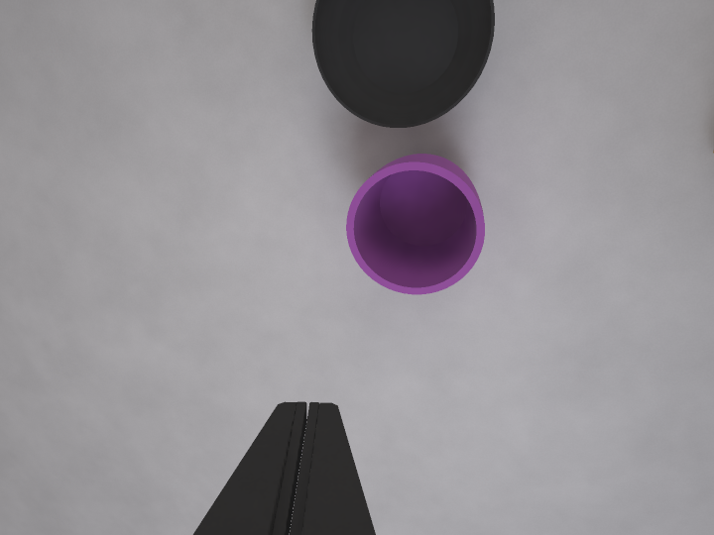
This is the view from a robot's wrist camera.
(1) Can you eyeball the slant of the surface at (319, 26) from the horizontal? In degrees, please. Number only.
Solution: 67
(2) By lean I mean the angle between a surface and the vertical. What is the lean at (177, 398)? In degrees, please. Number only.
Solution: 90
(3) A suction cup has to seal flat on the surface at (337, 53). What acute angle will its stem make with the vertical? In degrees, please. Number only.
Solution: 48
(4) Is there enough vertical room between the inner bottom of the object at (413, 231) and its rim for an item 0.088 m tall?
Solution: no
